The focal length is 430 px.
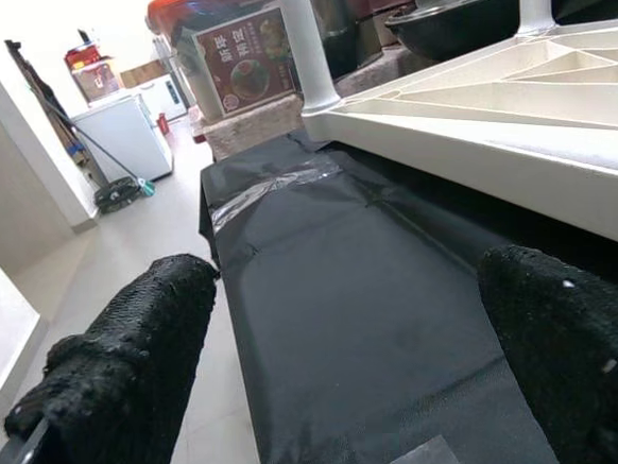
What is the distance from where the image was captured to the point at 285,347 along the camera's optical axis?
24.2cm

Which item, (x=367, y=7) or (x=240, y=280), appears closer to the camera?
(x=240, y=280)

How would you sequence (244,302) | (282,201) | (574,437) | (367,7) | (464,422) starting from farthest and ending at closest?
1. (367,7)
2. (282,201)
3. (244,302)
4. (464,422)
5. (574,437)

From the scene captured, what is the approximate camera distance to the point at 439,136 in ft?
1.021

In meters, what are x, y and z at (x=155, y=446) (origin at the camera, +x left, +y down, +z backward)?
(0.025, 0.035, -0.071)

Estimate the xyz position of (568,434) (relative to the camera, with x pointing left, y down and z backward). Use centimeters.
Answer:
(-4.2, 3.3, -7.0)

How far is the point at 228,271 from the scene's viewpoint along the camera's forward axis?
1.135ft

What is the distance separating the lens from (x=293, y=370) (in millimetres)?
225

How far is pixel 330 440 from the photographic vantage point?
182 mm

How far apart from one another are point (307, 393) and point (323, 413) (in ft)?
0.051

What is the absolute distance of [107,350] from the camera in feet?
0.204

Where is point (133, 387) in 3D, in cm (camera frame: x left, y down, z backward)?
(2.6, 2.3, -6.4)

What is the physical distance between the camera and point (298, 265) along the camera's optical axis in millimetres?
314

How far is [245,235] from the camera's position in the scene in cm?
39.3

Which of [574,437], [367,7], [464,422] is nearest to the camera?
[574,437]

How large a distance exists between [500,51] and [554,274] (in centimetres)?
53.5

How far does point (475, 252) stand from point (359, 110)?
0.271m

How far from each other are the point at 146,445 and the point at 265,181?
449 millimetres

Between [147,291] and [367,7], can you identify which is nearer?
[147,291]

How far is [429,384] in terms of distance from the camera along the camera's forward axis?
0.618 ft

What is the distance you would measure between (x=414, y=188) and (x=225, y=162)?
1.254 ft

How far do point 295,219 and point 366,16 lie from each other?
0.879m
